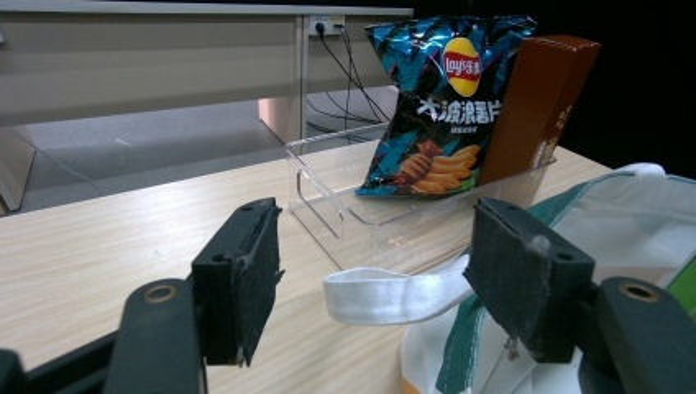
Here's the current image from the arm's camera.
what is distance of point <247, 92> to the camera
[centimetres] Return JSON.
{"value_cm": 152.6}
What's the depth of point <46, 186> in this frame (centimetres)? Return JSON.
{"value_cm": 144.3}
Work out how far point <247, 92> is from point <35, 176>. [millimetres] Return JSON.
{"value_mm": 956}
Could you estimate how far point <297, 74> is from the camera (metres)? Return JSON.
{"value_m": 1.597}
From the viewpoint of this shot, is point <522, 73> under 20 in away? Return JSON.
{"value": true}
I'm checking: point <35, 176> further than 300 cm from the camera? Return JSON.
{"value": false}
